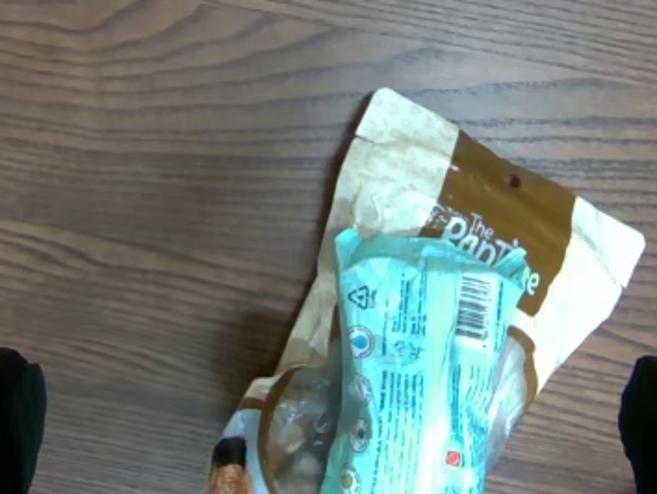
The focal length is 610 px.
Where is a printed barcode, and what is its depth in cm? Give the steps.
Pixel: (474, 320)
Edges: (472, 339), (479, 278)
Span in pixels = sqrt((479 - 472)^2 + (339 - 278)^2) = 61 px
Actual span ≈ 2.4 cm
Depth = focal length * actual span / span in pixels = 610 * 2.4 / 61 = 24.0 cm
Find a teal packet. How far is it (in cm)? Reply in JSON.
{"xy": [427, 301], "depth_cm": 24.3}
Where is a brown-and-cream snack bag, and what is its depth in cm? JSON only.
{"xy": [424, 186], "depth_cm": 26.2}
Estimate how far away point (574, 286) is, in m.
0.28
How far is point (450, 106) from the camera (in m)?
0.30
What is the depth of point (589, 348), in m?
0.30
